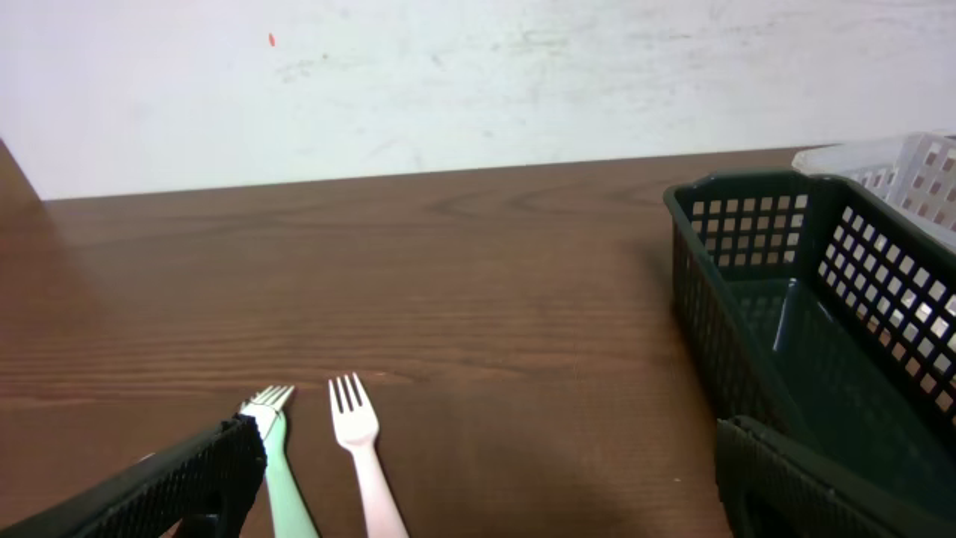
Which direction, right or left, in the camera's frame, would you tell someone to slide the white fork near (353, 413) so it sits level with the gripper side to side?
A) left
B) right
-> B
Would a person facing the camera need to reach to their left to get the dark basket near (814, 281)?
A) no
B) yes
-> B
